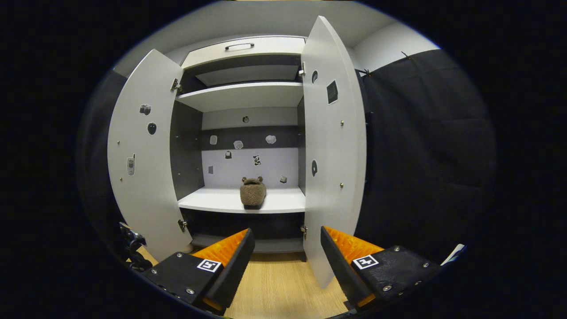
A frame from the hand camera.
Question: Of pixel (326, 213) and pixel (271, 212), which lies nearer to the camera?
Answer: Pixel (326, 213)

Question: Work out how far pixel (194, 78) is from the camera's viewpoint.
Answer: 17.8 in

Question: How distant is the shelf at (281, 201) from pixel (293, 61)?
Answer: 25.9 in

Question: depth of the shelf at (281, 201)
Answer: 20.1 in

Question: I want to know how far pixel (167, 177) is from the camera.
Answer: 14.2 in

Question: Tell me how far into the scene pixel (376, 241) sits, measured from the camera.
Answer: 29.9 in

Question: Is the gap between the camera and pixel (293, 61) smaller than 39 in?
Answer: Yes

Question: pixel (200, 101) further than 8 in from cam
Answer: Yes

